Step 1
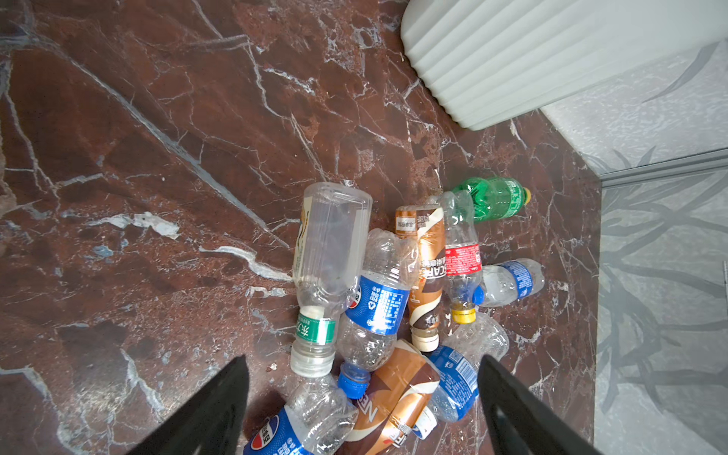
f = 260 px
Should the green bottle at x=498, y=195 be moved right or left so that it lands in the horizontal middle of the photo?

Left.

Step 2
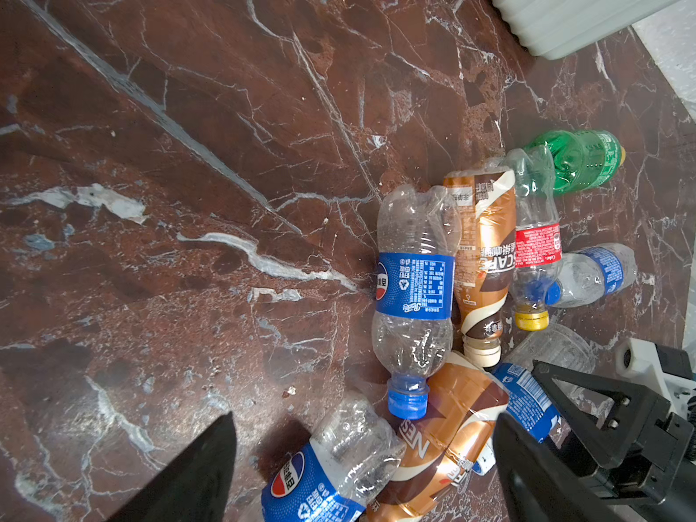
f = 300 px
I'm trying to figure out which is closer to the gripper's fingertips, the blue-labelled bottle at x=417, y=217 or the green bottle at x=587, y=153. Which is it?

The blue-labelled bottle.

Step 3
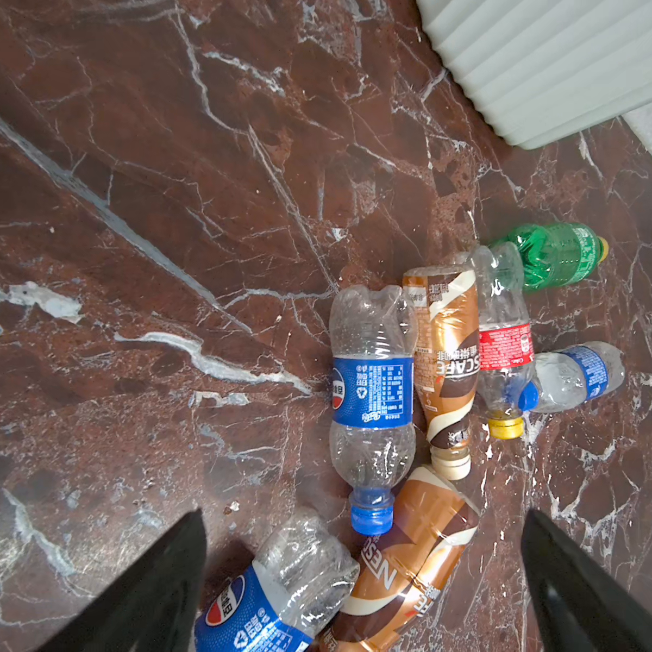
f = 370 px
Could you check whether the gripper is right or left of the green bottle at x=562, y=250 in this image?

Left.

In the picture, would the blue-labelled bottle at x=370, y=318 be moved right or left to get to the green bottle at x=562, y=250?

Right.

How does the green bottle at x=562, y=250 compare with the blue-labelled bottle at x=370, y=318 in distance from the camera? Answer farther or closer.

Farther.

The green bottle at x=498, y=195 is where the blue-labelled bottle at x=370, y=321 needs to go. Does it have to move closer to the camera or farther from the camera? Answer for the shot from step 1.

Farther.

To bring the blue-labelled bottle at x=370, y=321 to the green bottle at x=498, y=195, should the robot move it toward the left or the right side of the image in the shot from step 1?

Right.

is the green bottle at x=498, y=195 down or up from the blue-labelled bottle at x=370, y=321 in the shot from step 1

Up.

